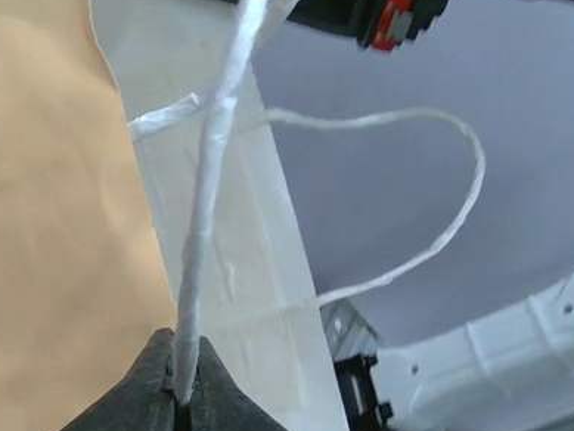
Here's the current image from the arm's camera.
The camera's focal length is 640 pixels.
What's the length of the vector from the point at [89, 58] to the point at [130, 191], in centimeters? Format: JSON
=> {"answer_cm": 3.6}
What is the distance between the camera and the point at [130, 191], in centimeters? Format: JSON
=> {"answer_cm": 15.9}
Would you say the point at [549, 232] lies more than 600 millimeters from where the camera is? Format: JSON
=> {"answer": true}
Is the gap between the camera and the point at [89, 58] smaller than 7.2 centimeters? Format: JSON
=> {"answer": false}
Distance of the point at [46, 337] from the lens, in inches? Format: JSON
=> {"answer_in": 6.0}
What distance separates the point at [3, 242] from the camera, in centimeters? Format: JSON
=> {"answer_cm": 15.5}
